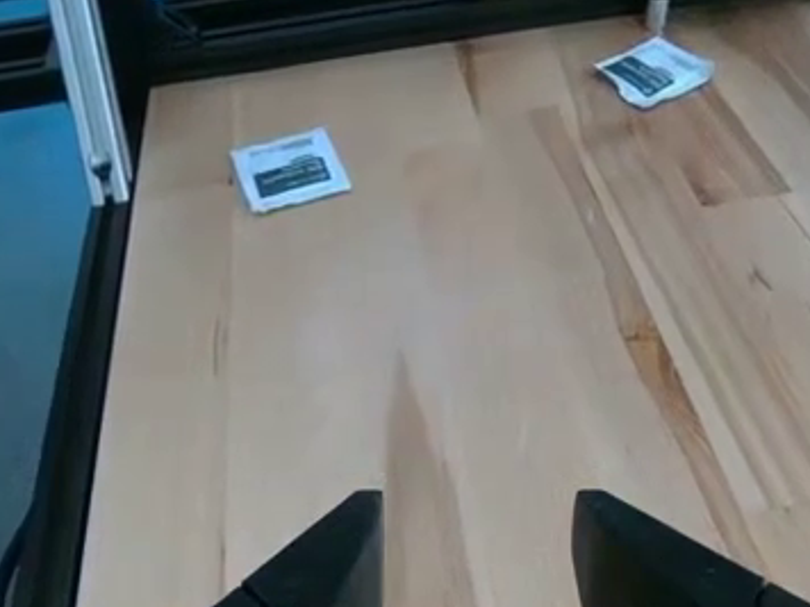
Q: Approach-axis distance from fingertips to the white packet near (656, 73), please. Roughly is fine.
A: about 34 cm
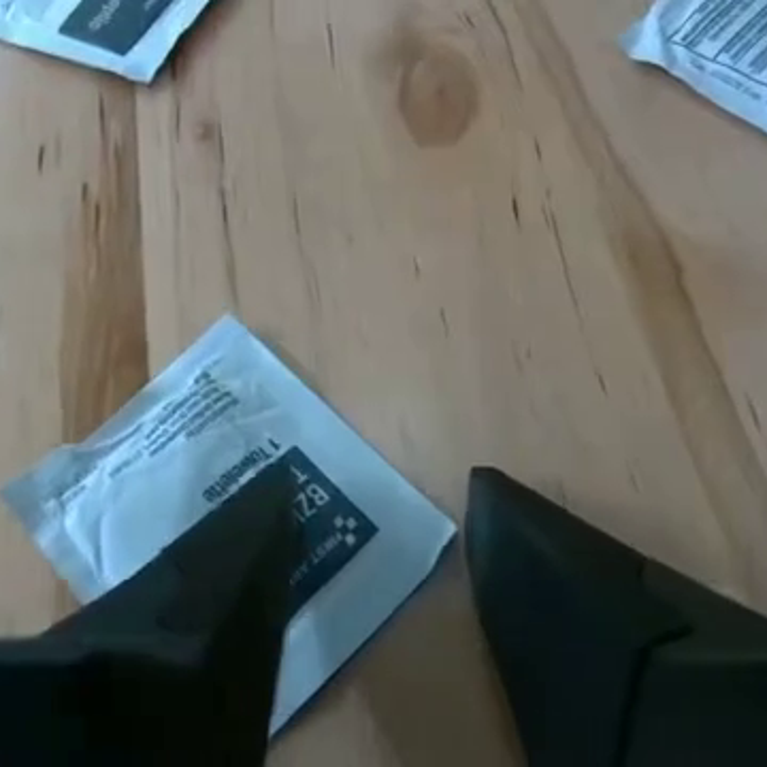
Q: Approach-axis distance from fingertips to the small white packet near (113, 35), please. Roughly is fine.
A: about 6 cm
